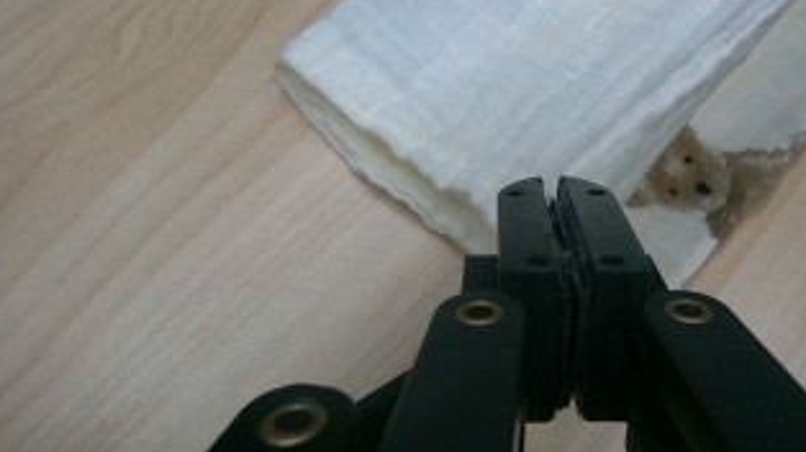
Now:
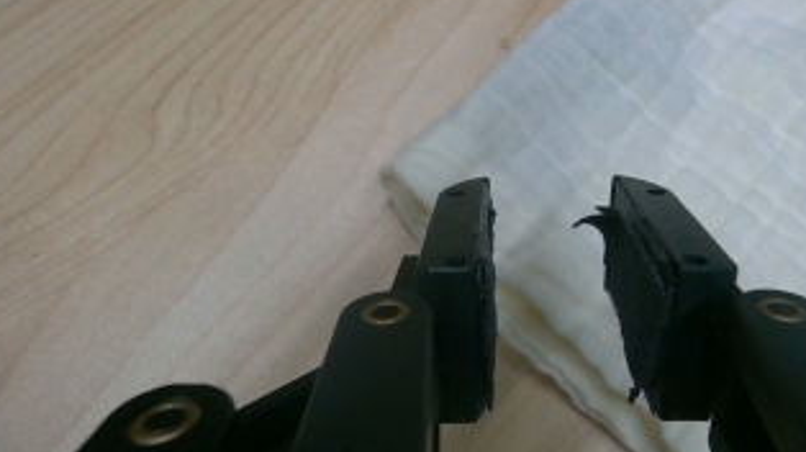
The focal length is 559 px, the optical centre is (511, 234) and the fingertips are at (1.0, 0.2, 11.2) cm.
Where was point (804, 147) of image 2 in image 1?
[607, 36]
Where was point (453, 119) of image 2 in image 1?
[325, 18]
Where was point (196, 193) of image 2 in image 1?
[149, 89]
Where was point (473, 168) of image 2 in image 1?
[339, 51]
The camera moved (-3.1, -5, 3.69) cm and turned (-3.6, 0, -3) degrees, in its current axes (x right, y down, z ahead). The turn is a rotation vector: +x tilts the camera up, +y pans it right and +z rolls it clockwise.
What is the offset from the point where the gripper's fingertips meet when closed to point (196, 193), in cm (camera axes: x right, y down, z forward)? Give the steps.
In image 1: (149, 89)
Lens distortion: small
Corrected for the turn = (149, 89) rotated by (3.6, 0, 3) degrees = (151, 32)
Parallax in y = 32 - 193 = -161 px
Pixels from centre = 32 - 234 = -202 px
Depth = (focal length × move down - pixels from centre × move ahead) / parallax = (559 × (-5) - (-202) × 3.69) / (-161) = (-2795 - (-745.38)) / (-161) = -2049.62 / (-161) = 12.7 cm
Right of the camera = (x - centre x) × depth / focal length = (196 - 511) × 12.7 / 559 = -7.2 cm
Down from the camera = (y - centre y) × depth / focal length = (193 - 234) × 12.7 / 559 = -0.9 cm
Offset = (right, down, depth) - fingertips = (-7.2, -0.9, 12.7) - (1.0, 0.2, 11.2) = (-8.2, -1.1, 1.5) cm
Between the fingers? no
